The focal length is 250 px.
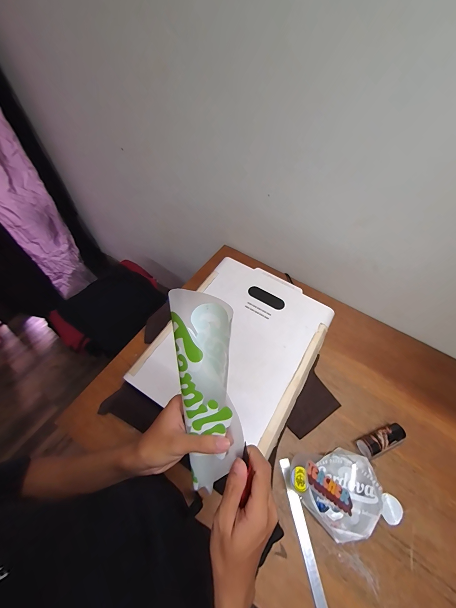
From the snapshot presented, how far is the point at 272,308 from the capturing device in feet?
2.54

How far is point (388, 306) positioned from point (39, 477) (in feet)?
3.57

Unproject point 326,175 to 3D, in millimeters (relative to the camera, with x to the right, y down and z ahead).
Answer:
(318, -418, 820)

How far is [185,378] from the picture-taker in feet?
0.96

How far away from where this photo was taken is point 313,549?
24.04 inches

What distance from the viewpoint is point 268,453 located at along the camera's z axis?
0.59 metres

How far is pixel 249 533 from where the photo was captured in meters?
0.25

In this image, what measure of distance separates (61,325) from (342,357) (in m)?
1.25

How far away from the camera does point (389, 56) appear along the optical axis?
559 mm

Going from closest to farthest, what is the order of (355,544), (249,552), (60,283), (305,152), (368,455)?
(249,552) → (355,544) → (368,455) → (305,152) → (60,283)

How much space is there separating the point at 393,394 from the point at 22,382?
1.89 m

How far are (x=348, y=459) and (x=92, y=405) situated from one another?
74.3 centimetres

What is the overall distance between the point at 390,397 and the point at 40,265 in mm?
2047

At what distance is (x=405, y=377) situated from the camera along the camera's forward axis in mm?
871

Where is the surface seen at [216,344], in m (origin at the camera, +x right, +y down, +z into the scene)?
(-0.014, 0.049, 0.309)

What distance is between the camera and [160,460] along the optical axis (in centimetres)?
29.6

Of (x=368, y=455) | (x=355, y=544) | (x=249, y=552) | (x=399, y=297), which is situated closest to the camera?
(x=249, y=552)

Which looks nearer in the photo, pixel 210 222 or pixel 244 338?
pixel 244 338

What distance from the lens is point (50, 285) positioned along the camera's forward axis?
168.6 centimetres

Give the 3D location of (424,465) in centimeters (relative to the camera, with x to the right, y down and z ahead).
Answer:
(55.4, 45.6, 71.3)

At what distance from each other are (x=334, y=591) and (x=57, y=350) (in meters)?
1.73

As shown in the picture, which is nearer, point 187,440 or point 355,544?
point 187,440

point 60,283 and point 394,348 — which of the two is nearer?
point 394,348
